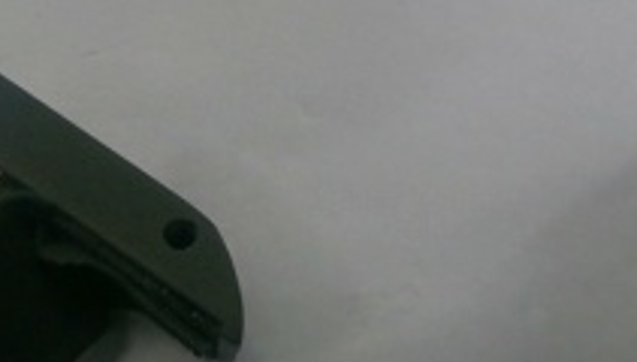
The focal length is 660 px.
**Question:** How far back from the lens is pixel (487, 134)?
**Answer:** ~92 millimetres

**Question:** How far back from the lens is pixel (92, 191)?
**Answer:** ~68 millimetres

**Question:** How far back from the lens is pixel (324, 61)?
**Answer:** ~96 millimetres

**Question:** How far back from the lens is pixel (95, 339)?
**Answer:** ~86 millimetres

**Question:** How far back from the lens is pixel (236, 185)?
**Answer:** ~92 millimetres

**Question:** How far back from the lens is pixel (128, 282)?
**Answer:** ~70 millimetres

